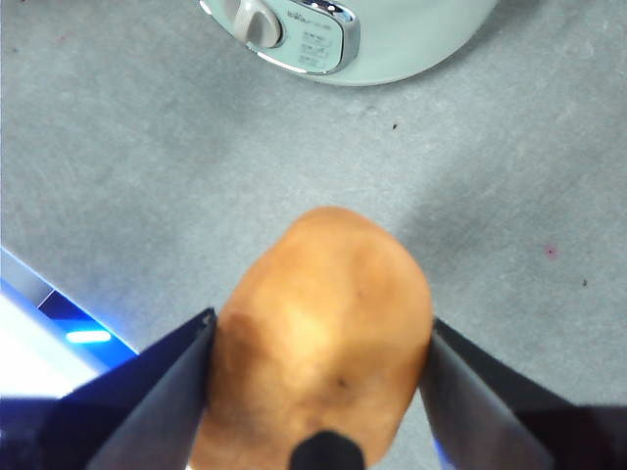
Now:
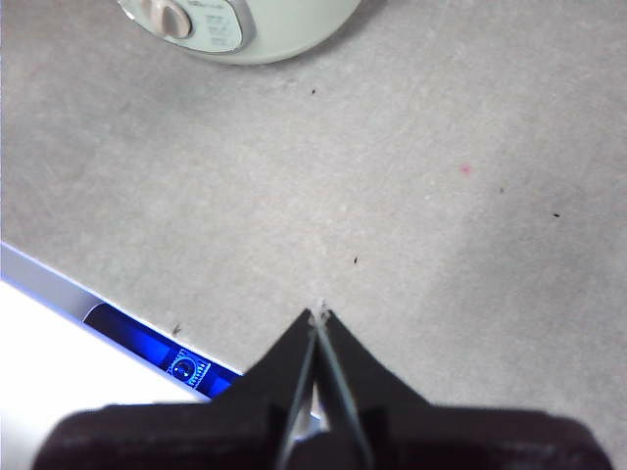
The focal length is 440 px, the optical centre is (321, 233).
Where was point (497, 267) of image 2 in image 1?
[564, 371]
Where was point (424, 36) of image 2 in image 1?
[532, 83]
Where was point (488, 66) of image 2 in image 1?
[597, 133]
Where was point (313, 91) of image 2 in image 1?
[395, 126]
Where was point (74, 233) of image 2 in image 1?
[90, 250]
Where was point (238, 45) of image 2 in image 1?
[331, 69]
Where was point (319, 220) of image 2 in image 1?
hidden
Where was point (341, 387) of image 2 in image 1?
on the gripper
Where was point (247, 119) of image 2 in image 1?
[312, 146]
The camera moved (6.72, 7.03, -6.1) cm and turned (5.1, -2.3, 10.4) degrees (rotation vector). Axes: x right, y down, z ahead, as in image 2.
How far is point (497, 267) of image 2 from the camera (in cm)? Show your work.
Same point in image 1: (564, 371)
Lens distortion: small
Without the rotation = (564, 371) rotated by (-5.1, 2.3, -10.4) degrees = (621, 368)
Parallax in x = 621 - 497 = 124 px
Pixels from centre = 621 - 321 = 300 px
Depth = (focal length × move right - pixels from centre × move ahead) / parallax = (440 × 6.72 - 300 × (-6.1)) / 124 = (2956.8 - (-1830)) / 124 = 4786.8 / 124 = 38.6 cm
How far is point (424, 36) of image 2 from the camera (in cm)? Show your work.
Same point in image 1: (532, 83)
Lens distortion: small
Without the rotation = (532, 83) rotated by (-5.1, 2.3, -10.4) degrees = (520, 87)
Parallax in x = 520 - 424 = 96 px
Pixels from centre = 520 - 321 = 199 px
Depth = (focal length × move right - pixels from centre × move ahead) / parallax = (440 × 6.72 - 199 × (-6.1)) / 96 = (2956.8 - (-1213.9)) / 96 = 4170.7 / 96 = 43.4 cm
